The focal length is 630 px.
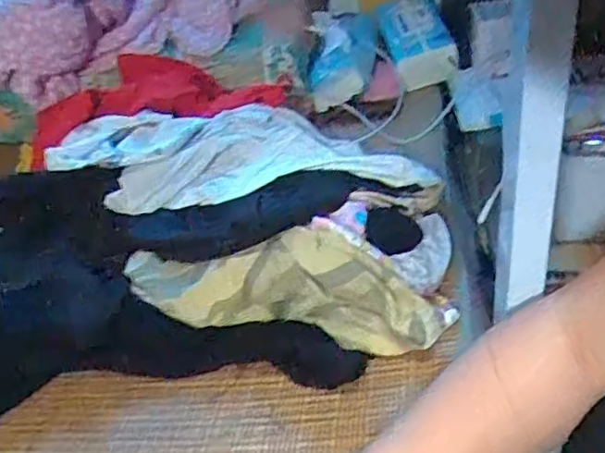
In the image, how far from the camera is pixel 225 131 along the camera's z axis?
73.9 cm

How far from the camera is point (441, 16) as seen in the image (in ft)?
3.443

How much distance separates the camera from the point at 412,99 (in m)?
0.942

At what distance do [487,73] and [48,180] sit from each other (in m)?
0.572

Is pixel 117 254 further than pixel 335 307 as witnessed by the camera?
Yes

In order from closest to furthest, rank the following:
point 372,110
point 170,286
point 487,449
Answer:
point 487,449, point 170,286, point 372,110

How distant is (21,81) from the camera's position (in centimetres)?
92.1

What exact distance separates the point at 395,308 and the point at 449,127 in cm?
34.0

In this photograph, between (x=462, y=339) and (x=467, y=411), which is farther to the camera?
(x=462, y=339)

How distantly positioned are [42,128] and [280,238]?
2.093ft

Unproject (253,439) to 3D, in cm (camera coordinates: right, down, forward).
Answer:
(-4.0, 17.6, 51.8)

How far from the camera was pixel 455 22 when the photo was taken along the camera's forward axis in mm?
1013

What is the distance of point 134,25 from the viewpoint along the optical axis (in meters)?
0.994

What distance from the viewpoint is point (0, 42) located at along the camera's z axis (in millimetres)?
864

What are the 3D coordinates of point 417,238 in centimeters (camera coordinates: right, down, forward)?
(11.4, 1.2, 62.0)

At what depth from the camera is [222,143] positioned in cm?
72.5

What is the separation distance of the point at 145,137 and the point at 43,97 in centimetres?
26.6

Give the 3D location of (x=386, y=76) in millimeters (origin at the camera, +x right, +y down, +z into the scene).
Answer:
(127, -227, 952)

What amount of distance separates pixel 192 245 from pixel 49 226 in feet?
0.519

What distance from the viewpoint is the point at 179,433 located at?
0.539m

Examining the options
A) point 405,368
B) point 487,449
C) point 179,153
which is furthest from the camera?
point 179,153

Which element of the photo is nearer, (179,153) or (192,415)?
(192,415)

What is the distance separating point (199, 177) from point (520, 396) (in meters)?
0.449
